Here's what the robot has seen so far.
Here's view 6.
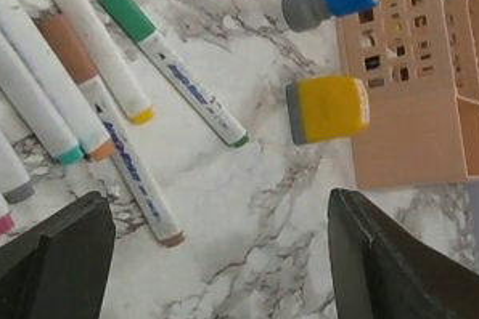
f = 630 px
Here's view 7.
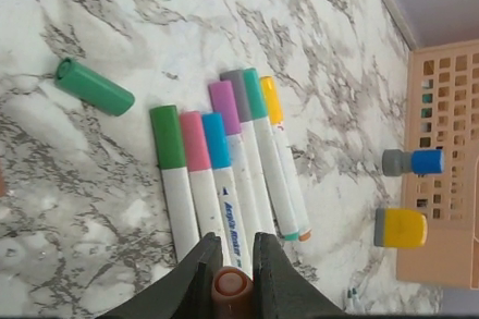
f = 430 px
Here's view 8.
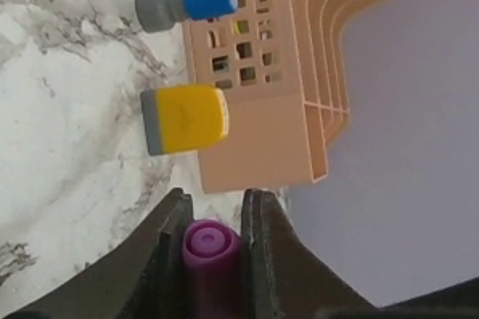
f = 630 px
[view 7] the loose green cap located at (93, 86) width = 12 millimeters
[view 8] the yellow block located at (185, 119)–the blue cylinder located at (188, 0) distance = 79 millimeters
